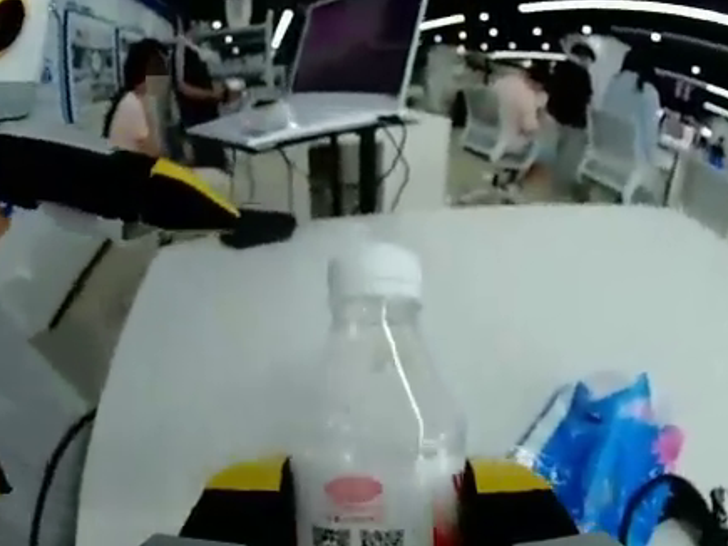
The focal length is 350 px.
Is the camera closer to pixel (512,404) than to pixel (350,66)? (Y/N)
Y

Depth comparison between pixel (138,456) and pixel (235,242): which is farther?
Pixel (235,242)

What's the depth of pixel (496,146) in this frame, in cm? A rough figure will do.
226 centimeters

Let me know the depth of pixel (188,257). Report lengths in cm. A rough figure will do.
41 centimeters

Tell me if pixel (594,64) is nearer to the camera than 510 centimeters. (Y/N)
Y

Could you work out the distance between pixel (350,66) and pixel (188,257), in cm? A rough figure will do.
41 centimeters

